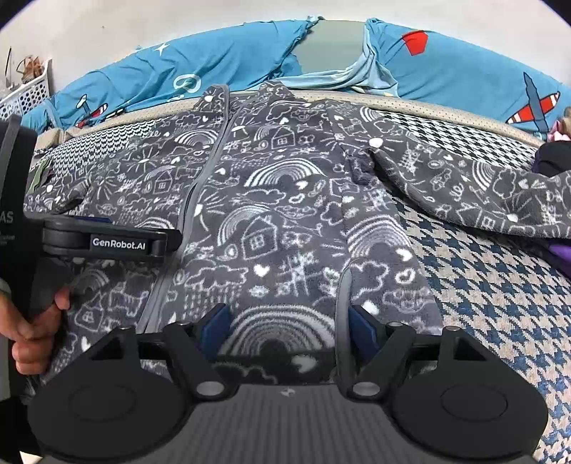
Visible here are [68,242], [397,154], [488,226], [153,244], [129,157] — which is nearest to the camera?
[68,242]

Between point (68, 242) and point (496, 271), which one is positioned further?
point (496, 271)

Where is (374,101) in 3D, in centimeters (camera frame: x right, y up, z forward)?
(15.4, 25.5, 39.6)

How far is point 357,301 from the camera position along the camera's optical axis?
15.8cm

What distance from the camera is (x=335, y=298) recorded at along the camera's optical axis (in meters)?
0.159

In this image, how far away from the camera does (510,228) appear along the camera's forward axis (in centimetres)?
16.8

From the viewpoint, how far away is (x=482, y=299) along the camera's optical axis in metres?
0.160

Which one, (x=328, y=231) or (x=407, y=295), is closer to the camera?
(x=407, y=295)

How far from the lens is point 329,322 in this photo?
149 mm

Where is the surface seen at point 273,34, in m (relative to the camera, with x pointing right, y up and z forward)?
(-0.024, 0.415, 0.393)

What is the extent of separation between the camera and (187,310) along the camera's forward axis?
0.170 meters

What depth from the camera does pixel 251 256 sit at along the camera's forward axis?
0.660 ft

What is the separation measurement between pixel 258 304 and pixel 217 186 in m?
0.142

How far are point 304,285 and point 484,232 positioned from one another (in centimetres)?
18.8

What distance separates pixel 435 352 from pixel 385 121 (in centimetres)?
34.0

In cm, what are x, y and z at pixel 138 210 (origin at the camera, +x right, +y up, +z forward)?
(-16.7, 4.3, 26.8)

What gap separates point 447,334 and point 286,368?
0.088m

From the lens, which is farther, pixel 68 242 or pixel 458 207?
pixel 458 207

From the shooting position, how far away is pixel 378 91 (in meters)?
0.403

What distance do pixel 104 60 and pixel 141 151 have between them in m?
0.589

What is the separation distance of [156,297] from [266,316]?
0.285 feet

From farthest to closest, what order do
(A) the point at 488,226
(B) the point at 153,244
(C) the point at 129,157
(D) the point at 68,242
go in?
1. (C) the point at 129,157
2. (A) the point at 488,226
3. (B) the point at 153,244
4. (D) the point at 68,242

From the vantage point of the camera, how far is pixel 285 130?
322 mm
